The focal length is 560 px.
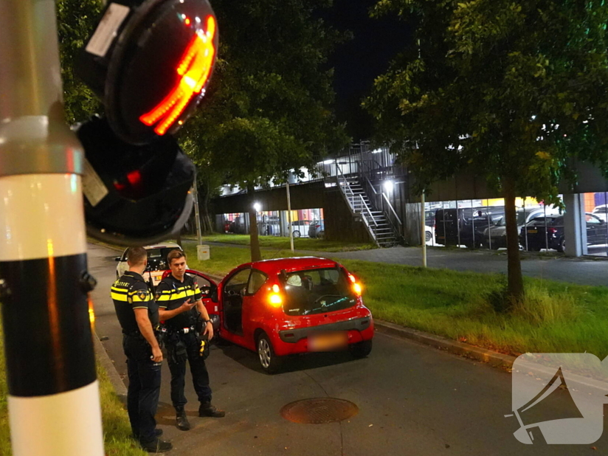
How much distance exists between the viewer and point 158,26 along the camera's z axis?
1576 millimetres

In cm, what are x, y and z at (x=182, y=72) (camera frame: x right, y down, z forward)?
(-37, -47, 168)

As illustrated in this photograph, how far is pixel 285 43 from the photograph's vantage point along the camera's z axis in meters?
14.4

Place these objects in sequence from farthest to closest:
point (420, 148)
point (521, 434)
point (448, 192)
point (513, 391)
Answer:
1. point (448, 192)
2. point (420, 148)
3. point (513, 391)
4. point (521, 434)

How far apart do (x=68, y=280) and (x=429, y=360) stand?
7.12 m

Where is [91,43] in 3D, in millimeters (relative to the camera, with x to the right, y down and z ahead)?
(-618, -539, 1612)

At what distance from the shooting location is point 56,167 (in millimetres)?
1494

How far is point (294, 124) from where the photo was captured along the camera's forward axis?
1479cm

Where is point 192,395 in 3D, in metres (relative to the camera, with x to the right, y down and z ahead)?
(-1.40, 2.10, 6.96)

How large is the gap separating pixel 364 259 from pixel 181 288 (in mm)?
15862

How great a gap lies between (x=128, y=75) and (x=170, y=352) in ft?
14.8

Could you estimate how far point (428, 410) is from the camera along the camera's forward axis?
6.03 metres

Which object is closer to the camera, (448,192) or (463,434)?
(463,434)

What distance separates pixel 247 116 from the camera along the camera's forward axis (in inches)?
539

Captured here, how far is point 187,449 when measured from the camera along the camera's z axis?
5331 mm

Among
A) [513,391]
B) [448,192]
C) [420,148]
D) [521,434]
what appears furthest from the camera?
[448,192]

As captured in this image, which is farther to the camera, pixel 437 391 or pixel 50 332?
pixel 437 391

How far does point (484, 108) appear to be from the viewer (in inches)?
326

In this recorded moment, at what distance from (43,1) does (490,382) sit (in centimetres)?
657

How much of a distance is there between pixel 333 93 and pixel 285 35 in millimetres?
2434

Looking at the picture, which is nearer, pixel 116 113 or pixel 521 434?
pixel 116 113

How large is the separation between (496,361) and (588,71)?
4415mm

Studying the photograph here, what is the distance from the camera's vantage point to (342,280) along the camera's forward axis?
810cm
